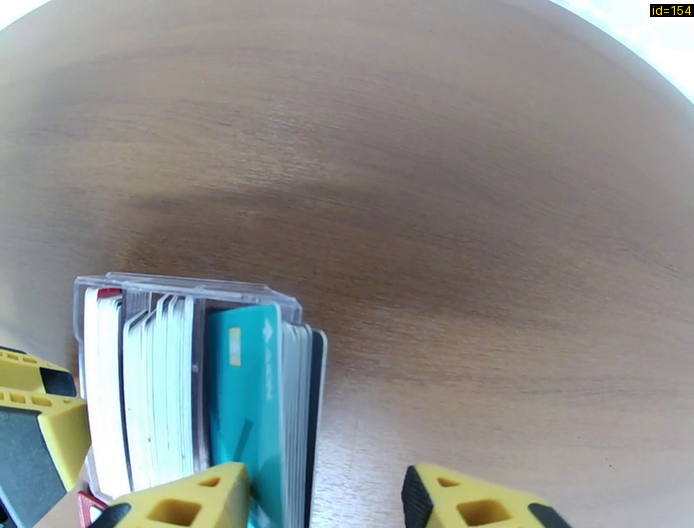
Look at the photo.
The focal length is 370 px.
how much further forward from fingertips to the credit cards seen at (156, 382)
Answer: 1.6 cm
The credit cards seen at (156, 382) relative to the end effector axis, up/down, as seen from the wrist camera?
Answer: 1.4 cm up
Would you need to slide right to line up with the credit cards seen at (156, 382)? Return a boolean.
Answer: False
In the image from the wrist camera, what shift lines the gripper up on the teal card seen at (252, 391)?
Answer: 2.6 cm left and 1.8 cm up
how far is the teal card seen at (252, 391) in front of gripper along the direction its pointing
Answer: 1.2 cm
